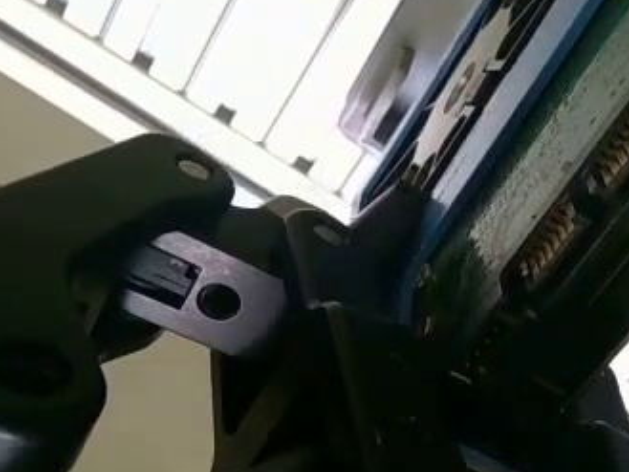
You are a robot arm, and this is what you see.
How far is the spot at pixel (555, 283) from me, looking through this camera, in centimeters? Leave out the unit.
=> 10.4
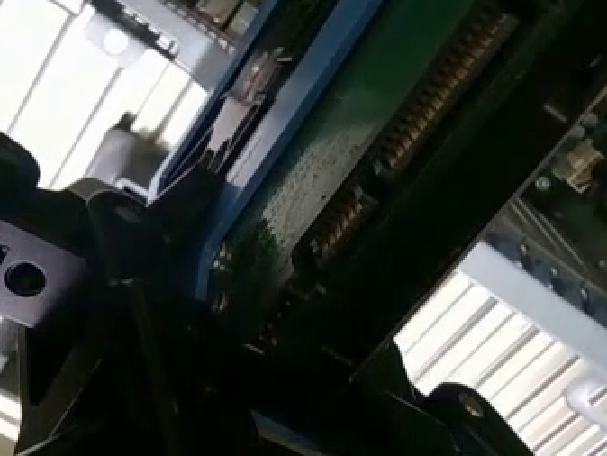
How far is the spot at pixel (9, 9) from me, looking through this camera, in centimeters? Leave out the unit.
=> 40.3
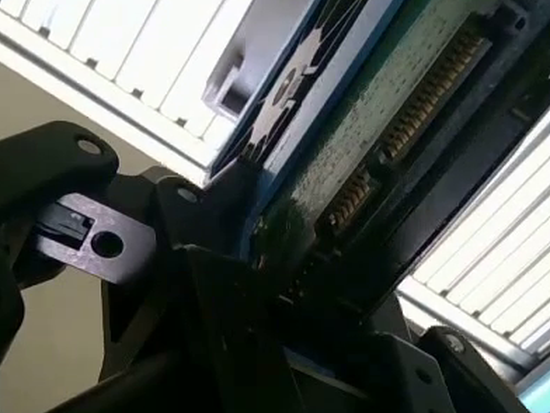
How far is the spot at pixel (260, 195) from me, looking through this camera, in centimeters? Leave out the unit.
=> 14.0
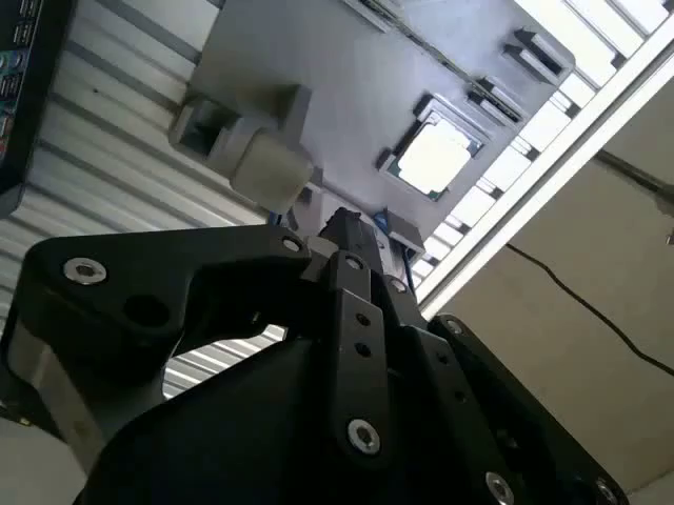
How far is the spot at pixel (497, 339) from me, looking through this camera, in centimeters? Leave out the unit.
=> 156.0
